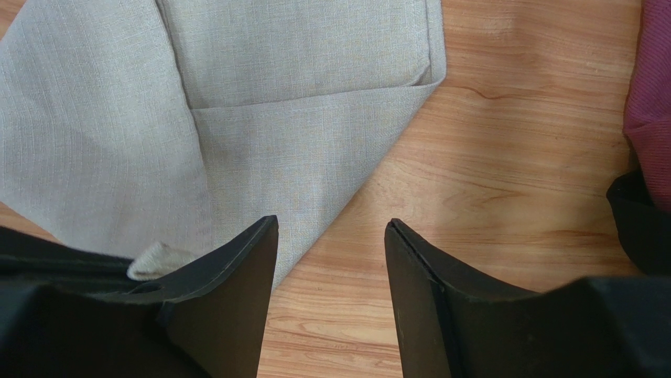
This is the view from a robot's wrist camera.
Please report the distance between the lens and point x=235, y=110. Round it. 22 centimeters
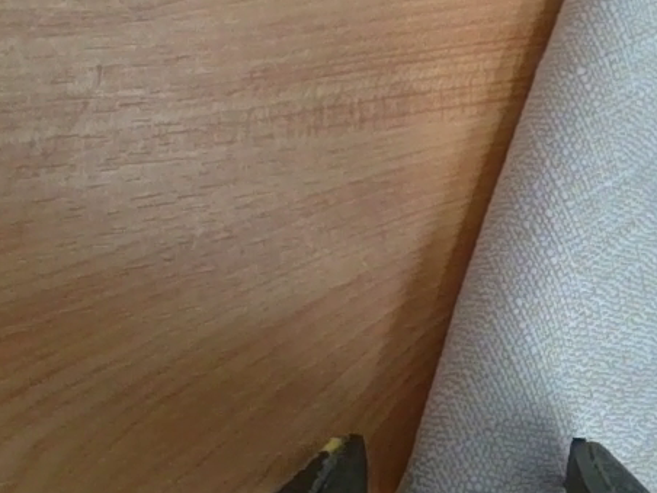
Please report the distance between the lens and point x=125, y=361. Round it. 13 centimeters
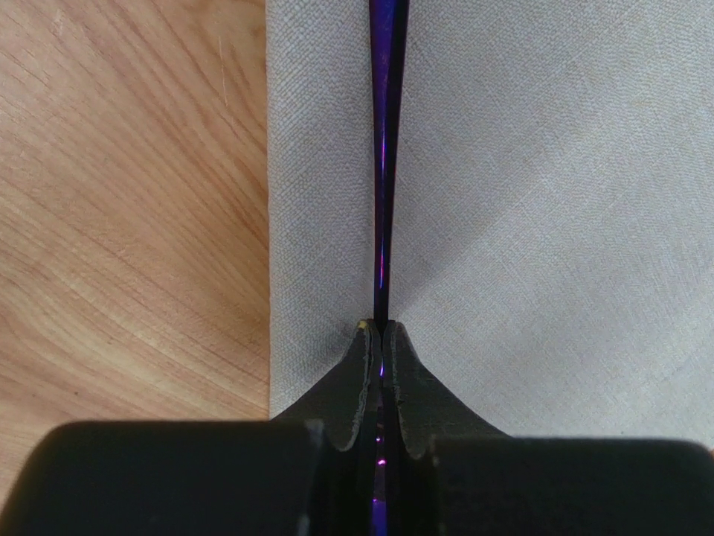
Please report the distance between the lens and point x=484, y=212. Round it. 15 centimeters
